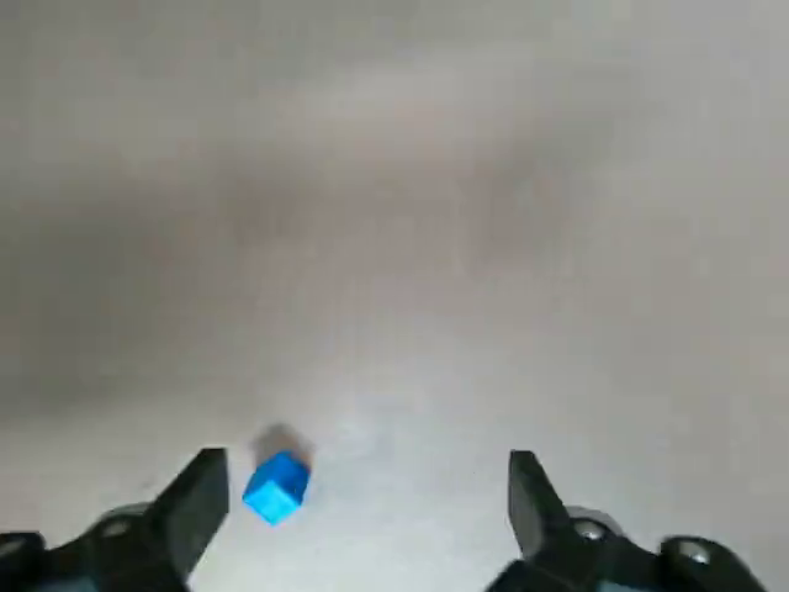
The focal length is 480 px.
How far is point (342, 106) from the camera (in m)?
0.175
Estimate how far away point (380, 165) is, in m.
0.182
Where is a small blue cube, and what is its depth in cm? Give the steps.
Location: (275, 490)
Opposite edges: (258, 467), (298, 506)
Span in the image = √((298 − 258)² + (506 − 467)²) = 56 px
Real span ≈ 2.7 cm
Depth = focal length × real span / span in the image = 480 × 2.7 / 56 = 23.1 cm
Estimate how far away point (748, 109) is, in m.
0.169
